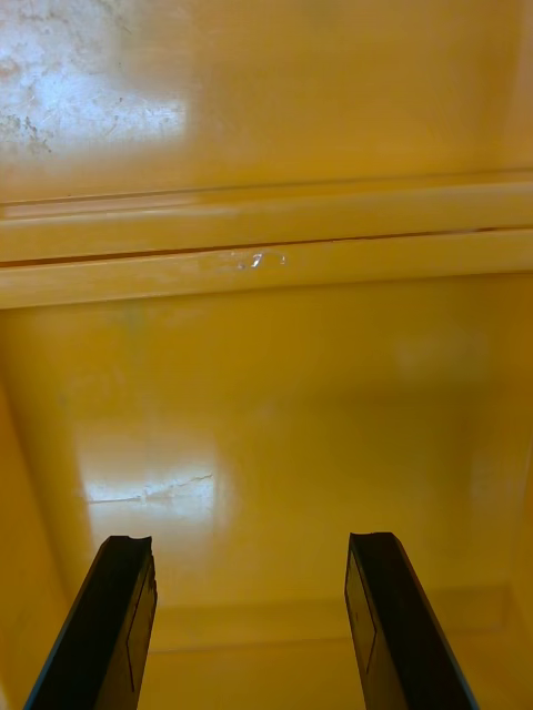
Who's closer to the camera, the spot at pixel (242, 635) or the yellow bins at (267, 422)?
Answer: That would be the yellow bins at (267, 422).
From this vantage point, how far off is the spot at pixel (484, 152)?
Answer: The depth is 20.4 centimeters.
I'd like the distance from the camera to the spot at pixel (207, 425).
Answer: Around 24.9 centimeters.
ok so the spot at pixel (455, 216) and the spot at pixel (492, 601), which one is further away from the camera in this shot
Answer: The spot at pixel (492, 601) is further.
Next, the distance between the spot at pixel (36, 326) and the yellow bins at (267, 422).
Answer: 13.5 centimeters or so.
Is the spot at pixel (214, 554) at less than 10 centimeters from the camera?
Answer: no
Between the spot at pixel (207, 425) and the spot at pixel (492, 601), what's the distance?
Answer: Estimated: 23.6 centimeters.
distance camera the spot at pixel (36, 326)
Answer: The camera is 23.0 centimeters from the spot at pixel (36, 326).
